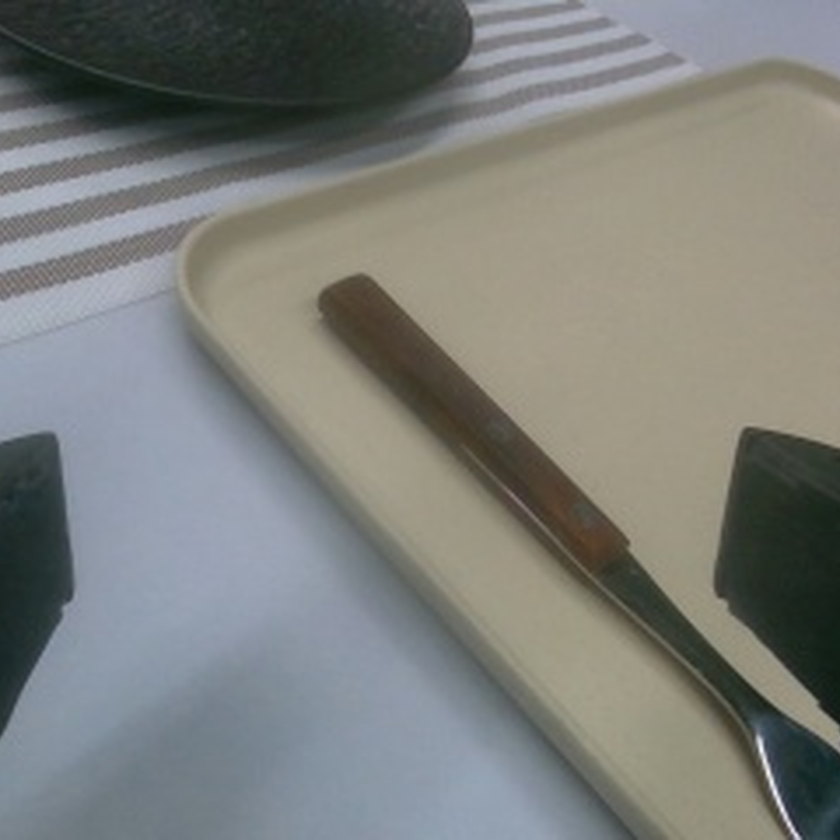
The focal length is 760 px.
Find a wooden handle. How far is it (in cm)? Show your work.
Pixel: (365, 320)
Edges: (334, 286), (611, 564)
Size in the image = √((611 − 334)² + (564 − 286)²) = 392 px
Physical size ≈ 9.8 cm
Distance = focal length × physical size / size in the image = 760 × 9.8 / 392 = 19.0 cm
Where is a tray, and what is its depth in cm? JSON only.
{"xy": [729, 253], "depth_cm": 27.3}
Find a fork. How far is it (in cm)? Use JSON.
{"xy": [831, 806], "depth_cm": 14.1}
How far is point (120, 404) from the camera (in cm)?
18.4
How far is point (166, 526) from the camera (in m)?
0.165
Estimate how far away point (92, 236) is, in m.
0.223
